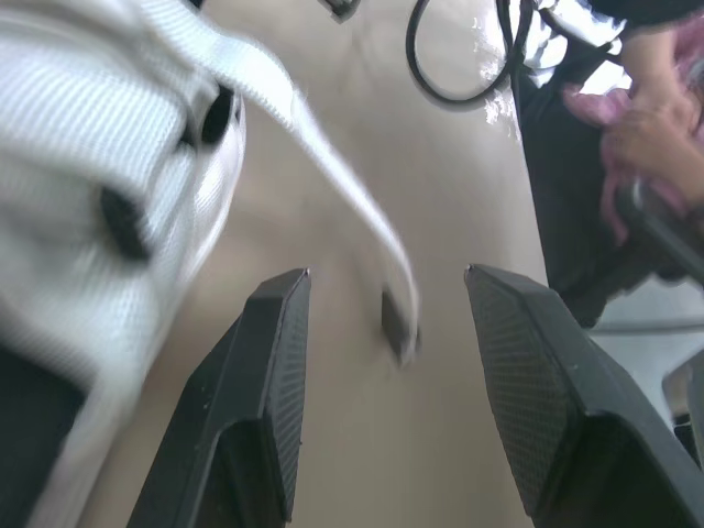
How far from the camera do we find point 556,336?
6.7 cm

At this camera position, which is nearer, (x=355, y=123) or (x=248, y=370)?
(x=248, y=370)

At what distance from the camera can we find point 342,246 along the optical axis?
181mm

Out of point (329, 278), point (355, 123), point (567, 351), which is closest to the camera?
point (567, 351)

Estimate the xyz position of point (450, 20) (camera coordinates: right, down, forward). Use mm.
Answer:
(79, -195, 348)

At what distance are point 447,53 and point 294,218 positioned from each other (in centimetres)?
21.5

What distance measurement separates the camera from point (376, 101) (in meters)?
0.26

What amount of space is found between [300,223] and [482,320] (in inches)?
4.01

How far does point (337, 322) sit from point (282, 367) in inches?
3.58

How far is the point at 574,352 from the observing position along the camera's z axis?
2.52 inches

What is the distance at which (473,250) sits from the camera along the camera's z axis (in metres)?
0.21

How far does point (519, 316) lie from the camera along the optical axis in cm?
7.3

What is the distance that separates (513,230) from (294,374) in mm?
192

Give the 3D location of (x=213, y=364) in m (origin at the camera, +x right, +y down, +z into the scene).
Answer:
(-0.022, 0.016, 0.067)

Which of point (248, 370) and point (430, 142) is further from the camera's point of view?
point (430, 142)

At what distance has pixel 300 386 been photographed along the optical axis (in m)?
0.08

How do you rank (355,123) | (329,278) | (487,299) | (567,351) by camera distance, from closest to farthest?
(567,351) < (487,299) < (329,278) < (355,123)

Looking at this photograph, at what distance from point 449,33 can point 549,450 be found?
343mm

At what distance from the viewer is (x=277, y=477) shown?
6.4cm

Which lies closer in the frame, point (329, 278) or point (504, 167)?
point (329, 278)

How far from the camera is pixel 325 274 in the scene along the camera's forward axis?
17.0cm

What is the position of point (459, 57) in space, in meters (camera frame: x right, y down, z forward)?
(0.079, -0.152, 0.321)

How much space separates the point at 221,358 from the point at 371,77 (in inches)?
9.42
